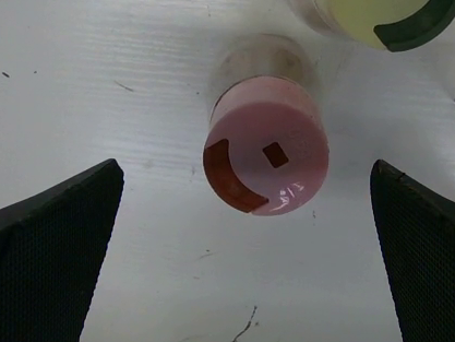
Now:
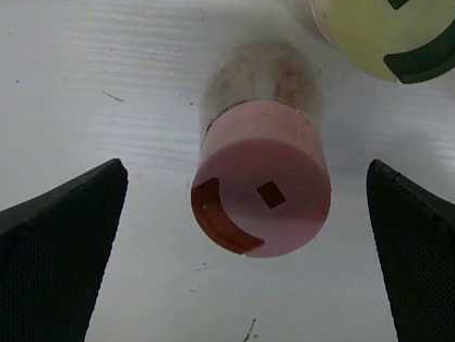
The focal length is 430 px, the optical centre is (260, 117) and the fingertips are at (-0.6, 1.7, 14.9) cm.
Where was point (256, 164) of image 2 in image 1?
[262, 126]
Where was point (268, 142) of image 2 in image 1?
[273, 105]
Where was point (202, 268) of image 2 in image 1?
[205, 254]
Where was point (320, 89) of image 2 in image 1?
[317, 76]
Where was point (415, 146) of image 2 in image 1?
[410, 135]
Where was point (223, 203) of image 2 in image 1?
[232, 164]
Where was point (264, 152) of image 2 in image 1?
[269, 114]
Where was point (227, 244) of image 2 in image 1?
[236, 203]
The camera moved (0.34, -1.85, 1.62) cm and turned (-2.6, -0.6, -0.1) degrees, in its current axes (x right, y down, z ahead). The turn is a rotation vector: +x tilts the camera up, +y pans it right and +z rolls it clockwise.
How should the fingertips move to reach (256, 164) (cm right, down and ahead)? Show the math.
Same point in image 1: (262, 126)
Lens distortion: small
Without the rotation = (262, 126) rotated by (2.6, 0.6, 0.1) degrees = (267, 106)
Disparity in y = 106 − 164 = -58 px
Pixels from centre = 106 − 117 = -11 px
Depth = (focal length × move down − pixels from centre × move ahead) ÷ disparity = (430 × (-1.85) − (-11) × 1.62) ÷ (-58) = (-795.5 − (-17.82)) ÷ (-58) = -777.68 ÷ (-58) = 13.4 cm
Right of the camera = (x − centre x) × depth ÷ focal length = (256 − 260) × 13.4 ÷ 430 = -0.1 cm
Down from the camera = (y − centre y) × depth ÷ focal length = (164 − 117) × 13.4 ÷ 430 = 1.5 cm
From the fingertips = (right, down, depth) − fingertips = (-0.1, 1.5, 13.4) − (-0.6, 1.7, 14.9) = (0.5, -0.2, -1.5) cm
Would closing now pinch that exact spot? maybe
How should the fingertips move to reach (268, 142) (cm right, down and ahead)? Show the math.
Same point in image 1: (273, 105)
Lens distortion: small
Without the rotation = (273, 105) rotated by (2.6, 0.6, 0.1) degrees = (278, 85)
Disparity in y = 85 − 142 = -57 px
Pixels from centre = 85 − 117 = -32 px
Depth = (focal length × move down − pixels from centre × move ahead) ÷ disparity = (430 × (-1.85) − (-32) × 1.62) ÷ (-57) = (-795.5 − (-51.84)) ÷ (-57) = -743.66 ÷ (-57) = 13.0 cm
Right of the camera = (x − centre x) × depth ÷ focal length = (268 − 260) × 13.0 ÷ 430 = 0.2 cm
Down from the camera = (y − centre y) × depth ÷ focal length = (142 − 117) × 13.0 ÷ 430 = 0.8 cm
From the fingertips = (right, down, depth) − fingertips = (0.2, 0.8, 13.0) − (-0.6, 1.7, 14.9) = (0.8, -0.9, -1.9) cm
Would closing now pinch that exact spot? no
